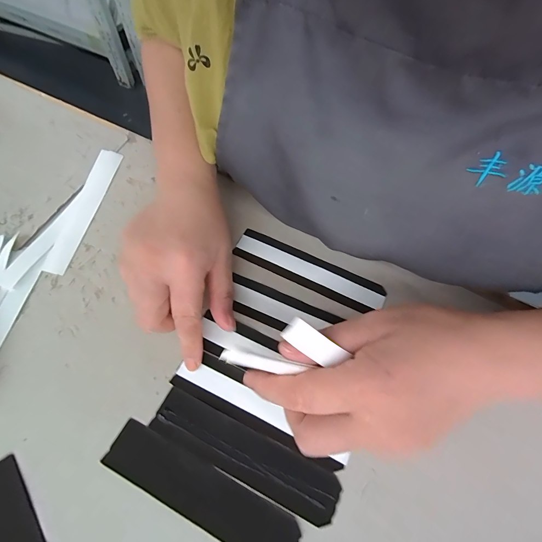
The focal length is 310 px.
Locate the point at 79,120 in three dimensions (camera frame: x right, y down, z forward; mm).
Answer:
(-216, -170, 345)

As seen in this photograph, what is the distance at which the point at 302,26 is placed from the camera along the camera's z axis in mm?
165

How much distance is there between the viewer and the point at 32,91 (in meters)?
0.359

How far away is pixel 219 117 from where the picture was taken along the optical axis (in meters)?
0.224

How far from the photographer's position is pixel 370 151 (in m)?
0.186

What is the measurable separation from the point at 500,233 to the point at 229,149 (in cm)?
19.2

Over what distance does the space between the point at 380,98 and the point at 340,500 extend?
0.256 metres

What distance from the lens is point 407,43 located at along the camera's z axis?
148mm

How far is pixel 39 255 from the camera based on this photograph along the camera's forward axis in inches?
10.66

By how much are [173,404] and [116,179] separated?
228 millimetres

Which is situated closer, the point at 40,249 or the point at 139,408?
the point at 139,408

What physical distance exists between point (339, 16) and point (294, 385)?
195mm

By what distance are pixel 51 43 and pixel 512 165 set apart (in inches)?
76.91

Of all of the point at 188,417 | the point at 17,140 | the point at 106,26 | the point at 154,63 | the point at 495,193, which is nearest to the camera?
the point at 495,193

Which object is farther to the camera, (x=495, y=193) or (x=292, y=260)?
(x=292, y=260)

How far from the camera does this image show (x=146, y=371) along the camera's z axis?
24.0 cm

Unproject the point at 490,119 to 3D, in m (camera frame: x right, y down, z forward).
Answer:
(0.110, -0.076, 0.153)

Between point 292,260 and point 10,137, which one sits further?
point 10,137

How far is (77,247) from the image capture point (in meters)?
0.280

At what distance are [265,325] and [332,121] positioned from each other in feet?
0.517

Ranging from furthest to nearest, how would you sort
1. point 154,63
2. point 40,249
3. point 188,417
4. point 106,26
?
point 106,26 > point 154,63 > point 40,249 > point 188,417

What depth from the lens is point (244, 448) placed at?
0.725ft

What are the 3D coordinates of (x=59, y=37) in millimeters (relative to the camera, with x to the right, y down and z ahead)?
(-953, -1053, 1373)
